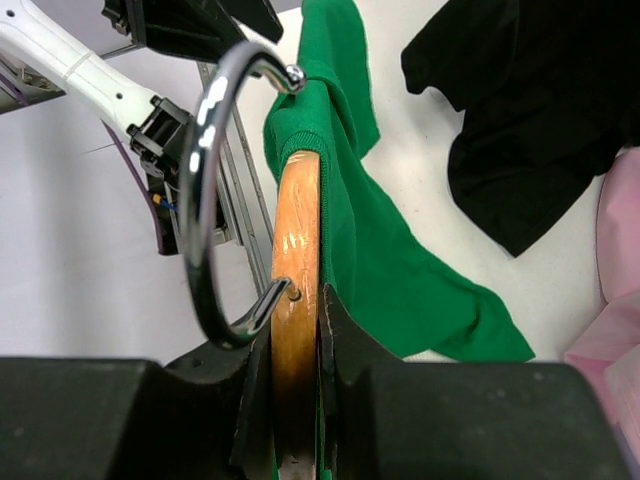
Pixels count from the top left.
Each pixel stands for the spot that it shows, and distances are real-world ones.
The Euclidean distance from the spot at pixel (32, 205) to the spot at pixel (5, 318) measures 18 centimetres.
The distance from the camera to the spot at pixel (32, 205) comes out to 62 centimetres.
The spot at pixel (5, 318) lies at roughly 56 centimetres from the camera.
In camera coordinates, the spot at pixel (16, 262) has a depth of 59 centimetres.
